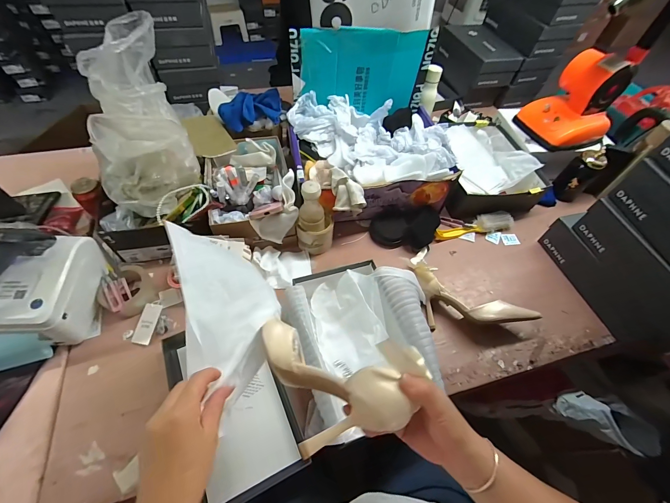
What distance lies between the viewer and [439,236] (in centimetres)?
77.1

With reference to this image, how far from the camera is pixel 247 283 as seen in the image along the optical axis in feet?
1.46

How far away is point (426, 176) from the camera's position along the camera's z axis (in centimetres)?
70.8

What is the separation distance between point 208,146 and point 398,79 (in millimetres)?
520

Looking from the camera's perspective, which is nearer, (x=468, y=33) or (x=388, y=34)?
(x=388, y=34)

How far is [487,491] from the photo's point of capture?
327 mm

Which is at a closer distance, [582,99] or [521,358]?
[521,358]

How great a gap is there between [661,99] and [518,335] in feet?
2.60

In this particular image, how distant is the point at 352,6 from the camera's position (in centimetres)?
66.0

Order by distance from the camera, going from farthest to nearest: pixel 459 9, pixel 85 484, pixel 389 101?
1. pixel 459 9
2. pixel 389 101
3. pixel 85 484

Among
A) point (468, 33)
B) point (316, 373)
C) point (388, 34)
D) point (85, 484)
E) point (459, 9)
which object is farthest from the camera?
point (459, 9)

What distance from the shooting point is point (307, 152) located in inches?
29.99

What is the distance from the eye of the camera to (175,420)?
27.5cm

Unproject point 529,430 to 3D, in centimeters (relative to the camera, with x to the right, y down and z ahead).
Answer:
(65.0, 60.0, 101.2)

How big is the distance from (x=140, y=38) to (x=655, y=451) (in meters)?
1.42

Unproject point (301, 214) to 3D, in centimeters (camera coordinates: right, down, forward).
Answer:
(-7.6, -8.3, 68.3)

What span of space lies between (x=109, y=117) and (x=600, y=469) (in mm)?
1492

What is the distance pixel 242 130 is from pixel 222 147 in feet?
0.26

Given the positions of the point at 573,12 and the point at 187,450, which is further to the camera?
the point at 573,12

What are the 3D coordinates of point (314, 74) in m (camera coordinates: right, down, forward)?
(-0.051, -0.442, 0.757)

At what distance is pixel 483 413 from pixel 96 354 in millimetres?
1055

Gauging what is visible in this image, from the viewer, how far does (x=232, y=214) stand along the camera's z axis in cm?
68.0

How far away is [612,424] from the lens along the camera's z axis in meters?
0.68
